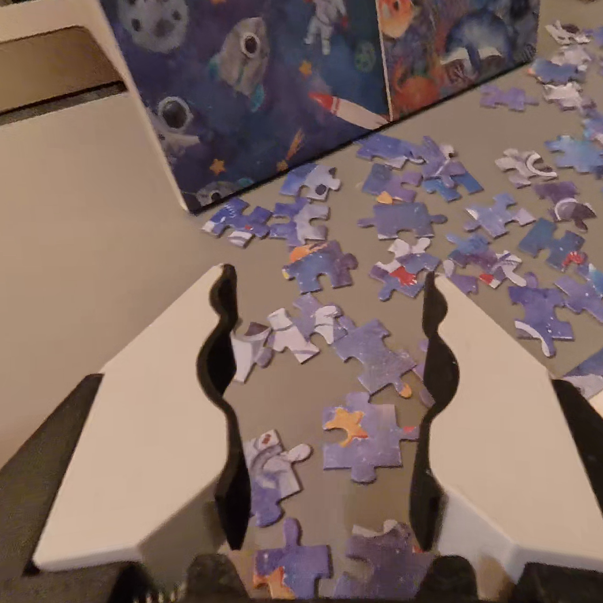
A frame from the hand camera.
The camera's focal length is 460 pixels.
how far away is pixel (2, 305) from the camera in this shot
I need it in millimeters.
Maybe 238 mm.
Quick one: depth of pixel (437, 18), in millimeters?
300 mm from the camera.
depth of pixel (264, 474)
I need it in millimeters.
Looks like 182 mm.
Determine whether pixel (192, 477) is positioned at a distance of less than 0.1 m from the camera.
yes
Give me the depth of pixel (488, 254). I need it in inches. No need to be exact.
Maybe 10 in.
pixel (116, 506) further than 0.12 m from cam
no
